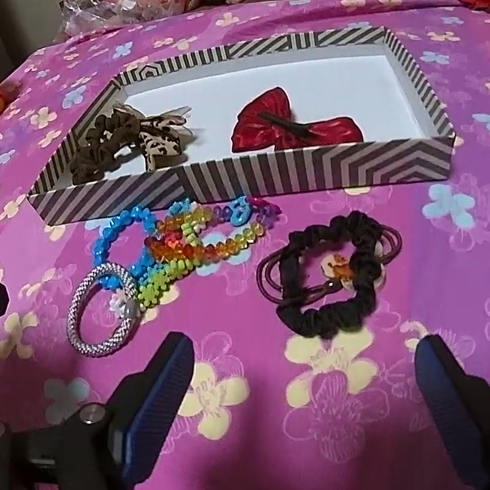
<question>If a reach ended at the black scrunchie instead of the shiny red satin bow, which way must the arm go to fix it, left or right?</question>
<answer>left</answer>
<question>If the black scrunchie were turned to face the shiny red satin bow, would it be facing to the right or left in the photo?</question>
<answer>left</answer>
